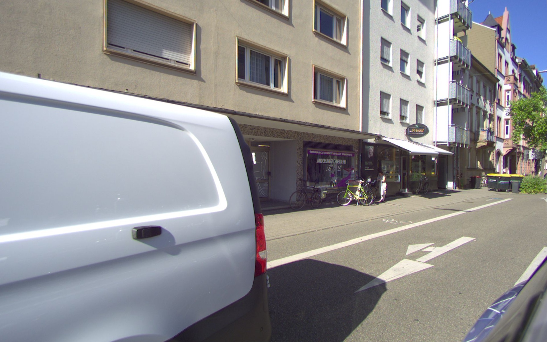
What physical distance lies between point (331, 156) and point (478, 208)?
6.37 m

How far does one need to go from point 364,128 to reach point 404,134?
13.8 ft

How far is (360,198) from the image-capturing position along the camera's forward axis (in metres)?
12.2

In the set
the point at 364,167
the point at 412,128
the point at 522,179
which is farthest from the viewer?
the point at 522,179

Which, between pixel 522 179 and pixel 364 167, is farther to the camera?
pixel 522 179

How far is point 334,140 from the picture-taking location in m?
12.4

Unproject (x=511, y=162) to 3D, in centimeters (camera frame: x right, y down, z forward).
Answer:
(2999, -63, 3508)

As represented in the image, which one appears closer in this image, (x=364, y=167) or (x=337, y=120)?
(x=337, y=120)

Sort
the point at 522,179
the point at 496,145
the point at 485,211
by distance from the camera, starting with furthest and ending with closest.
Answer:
the point at 496,145 → the point at 522,179 → the point at 485,211

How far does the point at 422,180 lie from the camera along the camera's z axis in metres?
17.2

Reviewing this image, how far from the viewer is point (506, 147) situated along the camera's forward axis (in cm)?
3319

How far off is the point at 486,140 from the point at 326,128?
22.4m

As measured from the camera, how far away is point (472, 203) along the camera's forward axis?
43.6ft

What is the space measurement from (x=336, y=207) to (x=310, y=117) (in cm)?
359

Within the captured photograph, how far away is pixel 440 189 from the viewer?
20331mm

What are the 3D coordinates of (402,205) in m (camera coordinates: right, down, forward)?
(5.92, 1.59, 12.59)

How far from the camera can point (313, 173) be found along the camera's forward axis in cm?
1219

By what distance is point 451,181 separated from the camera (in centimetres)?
2250

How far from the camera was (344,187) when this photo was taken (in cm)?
1268

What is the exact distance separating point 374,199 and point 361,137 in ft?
9.87

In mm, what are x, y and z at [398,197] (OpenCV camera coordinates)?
(6953, 1532, 15284)

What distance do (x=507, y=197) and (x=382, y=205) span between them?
33.2 ft

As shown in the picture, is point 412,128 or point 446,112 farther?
point 446,112
